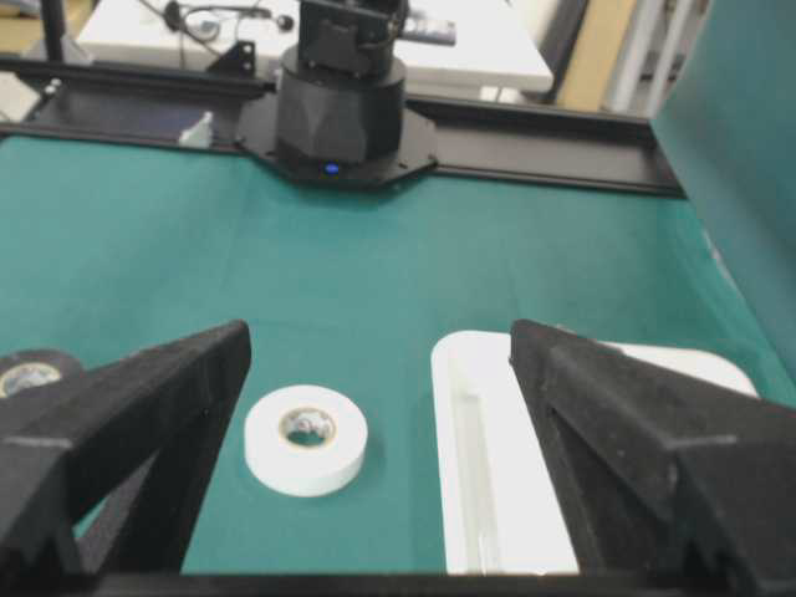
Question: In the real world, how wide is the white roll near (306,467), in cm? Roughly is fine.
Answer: about 7 cm

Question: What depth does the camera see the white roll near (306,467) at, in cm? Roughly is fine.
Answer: about 47 cm

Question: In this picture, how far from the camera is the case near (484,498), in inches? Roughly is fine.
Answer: about 19 in

